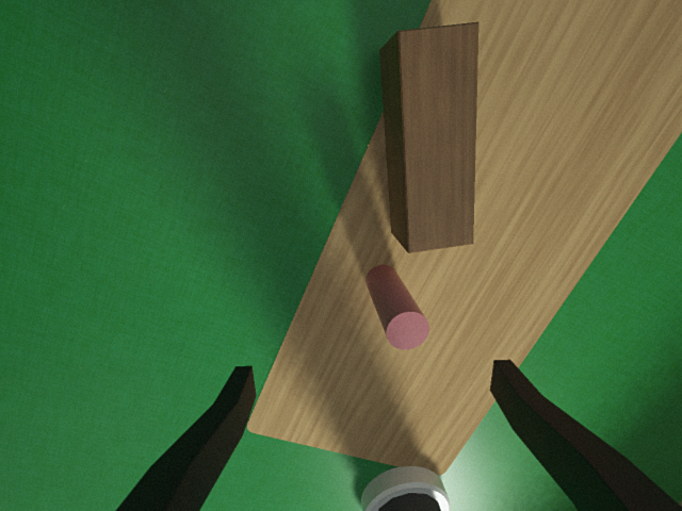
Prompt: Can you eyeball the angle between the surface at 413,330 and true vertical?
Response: about 90°

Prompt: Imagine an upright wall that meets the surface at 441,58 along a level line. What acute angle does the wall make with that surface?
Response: about 90°

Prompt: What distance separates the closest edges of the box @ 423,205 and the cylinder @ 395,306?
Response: about 1.0 inches

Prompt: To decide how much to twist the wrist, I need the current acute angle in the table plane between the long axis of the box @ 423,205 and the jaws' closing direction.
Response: about 85°

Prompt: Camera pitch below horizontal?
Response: about 69°

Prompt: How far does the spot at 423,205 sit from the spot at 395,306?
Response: about 2.5 inches

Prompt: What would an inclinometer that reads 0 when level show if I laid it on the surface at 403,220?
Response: about 88°

